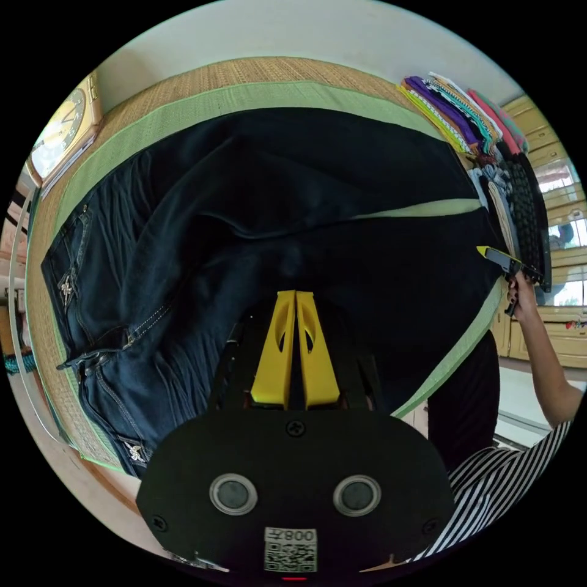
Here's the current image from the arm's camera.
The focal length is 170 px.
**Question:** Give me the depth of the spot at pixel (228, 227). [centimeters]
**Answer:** 14.5 cm.

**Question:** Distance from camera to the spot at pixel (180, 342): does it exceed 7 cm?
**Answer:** Yes.

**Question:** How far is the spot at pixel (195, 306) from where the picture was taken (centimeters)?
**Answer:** 13.9 cm.

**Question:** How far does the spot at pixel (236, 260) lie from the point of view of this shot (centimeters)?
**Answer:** 14.5 cm.

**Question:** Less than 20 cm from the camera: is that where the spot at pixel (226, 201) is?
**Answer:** Yes.

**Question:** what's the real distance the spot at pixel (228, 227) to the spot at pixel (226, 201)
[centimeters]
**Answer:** 2.6 cm.

